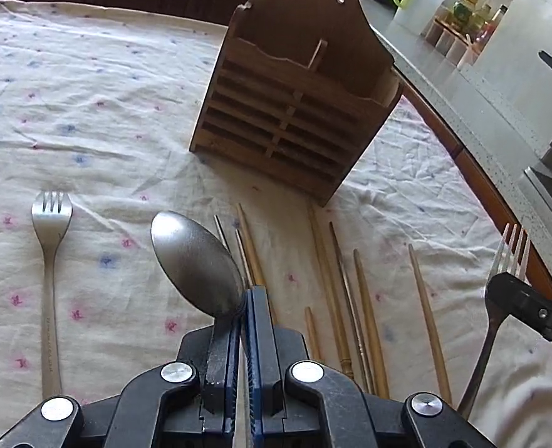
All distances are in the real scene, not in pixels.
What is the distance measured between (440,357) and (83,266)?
28.8 centimetres

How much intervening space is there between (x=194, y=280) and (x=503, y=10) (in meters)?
1.369

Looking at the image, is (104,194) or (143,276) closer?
(143,276)

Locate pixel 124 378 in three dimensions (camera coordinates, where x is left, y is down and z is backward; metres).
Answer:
(0.082, 0.087, -0.191)

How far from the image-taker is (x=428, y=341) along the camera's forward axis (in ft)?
1.009

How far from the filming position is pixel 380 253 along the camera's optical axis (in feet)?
1.172

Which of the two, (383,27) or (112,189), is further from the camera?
(383,27)

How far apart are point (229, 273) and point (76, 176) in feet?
0.700

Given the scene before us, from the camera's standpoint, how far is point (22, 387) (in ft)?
0.523

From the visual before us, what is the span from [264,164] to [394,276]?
0.157 m

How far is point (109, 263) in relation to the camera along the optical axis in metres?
0.234

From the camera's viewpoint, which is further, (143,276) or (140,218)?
(140,218)

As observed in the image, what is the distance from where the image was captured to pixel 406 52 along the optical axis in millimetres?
791

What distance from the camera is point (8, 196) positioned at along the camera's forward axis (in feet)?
0.738

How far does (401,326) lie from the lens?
306mm

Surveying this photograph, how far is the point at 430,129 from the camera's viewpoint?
692mm

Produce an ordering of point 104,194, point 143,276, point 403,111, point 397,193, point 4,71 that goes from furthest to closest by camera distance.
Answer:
point 403,111 > point 397,193 > point 4,71 > point 104,194 > point 143,276

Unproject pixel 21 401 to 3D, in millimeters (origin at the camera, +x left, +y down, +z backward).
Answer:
(129, 96, -155)

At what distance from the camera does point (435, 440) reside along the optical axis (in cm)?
6.2

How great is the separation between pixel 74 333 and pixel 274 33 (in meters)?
0.285

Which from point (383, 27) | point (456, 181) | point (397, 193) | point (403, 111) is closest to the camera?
point (397, 193)

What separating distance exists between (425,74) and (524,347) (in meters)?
0.569

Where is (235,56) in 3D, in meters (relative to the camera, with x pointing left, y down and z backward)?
(0.029, -0.129, -0.276)
